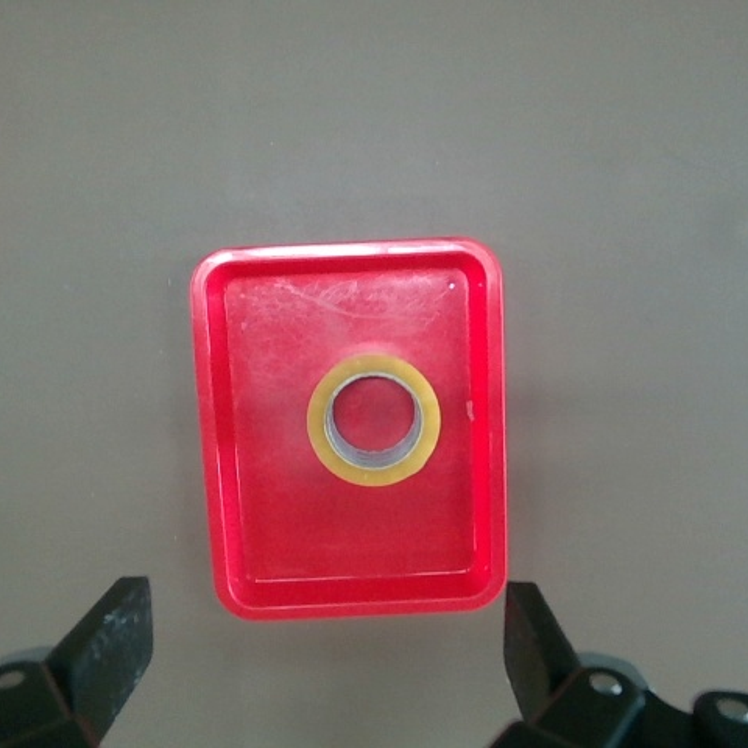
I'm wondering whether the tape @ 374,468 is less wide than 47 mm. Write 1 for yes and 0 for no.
0
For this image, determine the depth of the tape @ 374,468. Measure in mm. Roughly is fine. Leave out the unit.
513
